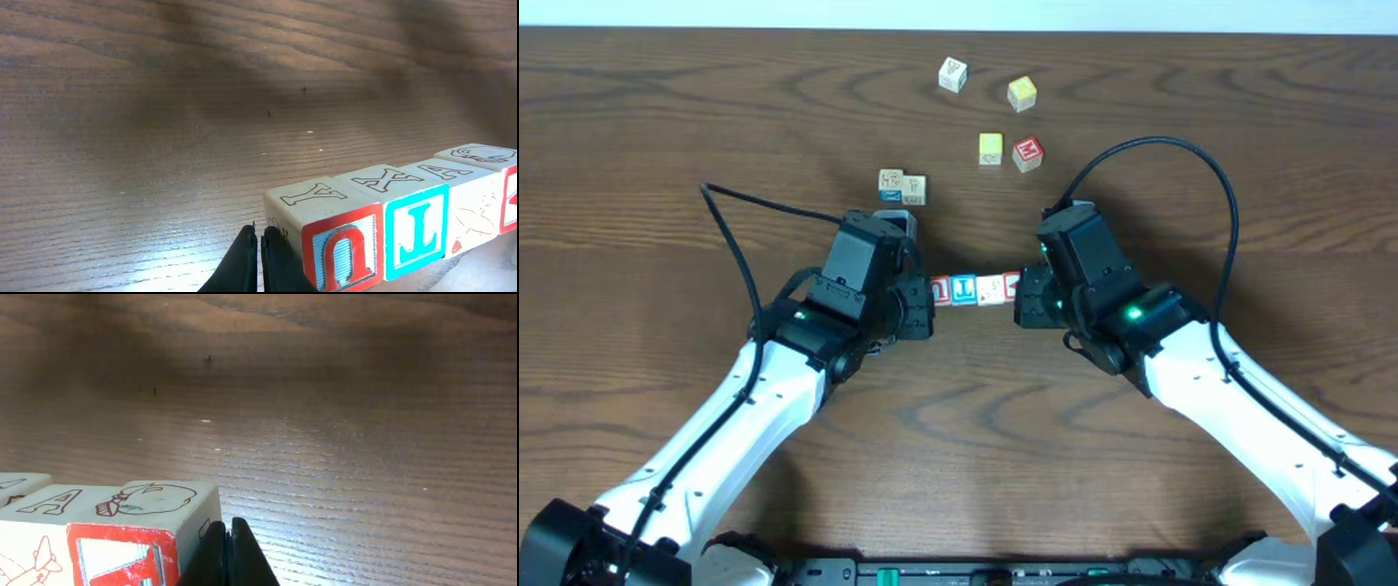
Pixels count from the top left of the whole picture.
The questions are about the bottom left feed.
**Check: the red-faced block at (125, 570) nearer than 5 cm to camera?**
Nope

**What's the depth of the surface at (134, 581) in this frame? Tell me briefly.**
Estimated at 8.3 cm.

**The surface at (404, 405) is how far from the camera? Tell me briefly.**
The camera is 18.7 cm from the surface at (404, 405).

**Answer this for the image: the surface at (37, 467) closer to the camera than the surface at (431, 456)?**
Nope

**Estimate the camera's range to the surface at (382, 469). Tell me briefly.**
Depth: 18.9 cm.

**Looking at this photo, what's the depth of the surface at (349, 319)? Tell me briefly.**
Close to 19.3 cm.

